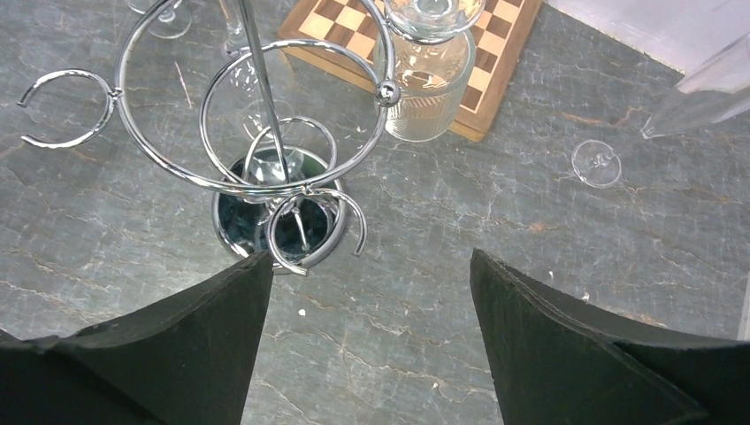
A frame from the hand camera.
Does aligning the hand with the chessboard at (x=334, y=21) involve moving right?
no
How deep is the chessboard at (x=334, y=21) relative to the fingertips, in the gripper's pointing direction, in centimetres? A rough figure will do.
about 41 centimetres
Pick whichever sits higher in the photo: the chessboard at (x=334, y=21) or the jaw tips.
the chessboard at (x=334, y=21)
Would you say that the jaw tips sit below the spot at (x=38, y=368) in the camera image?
no
